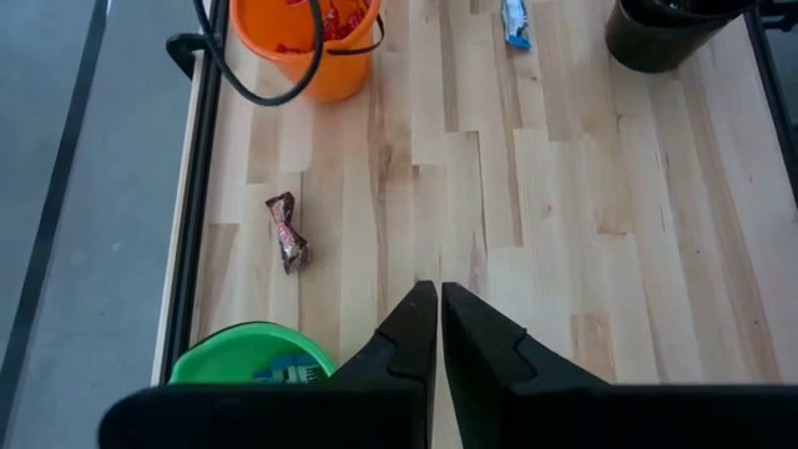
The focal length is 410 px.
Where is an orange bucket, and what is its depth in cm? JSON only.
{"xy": [272, 23], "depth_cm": 49.5}
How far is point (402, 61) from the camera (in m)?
0.558
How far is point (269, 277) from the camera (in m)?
0.494
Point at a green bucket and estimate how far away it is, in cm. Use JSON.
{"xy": [240, 351], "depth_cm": 37.8}
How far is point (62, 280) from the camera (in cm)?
141.3
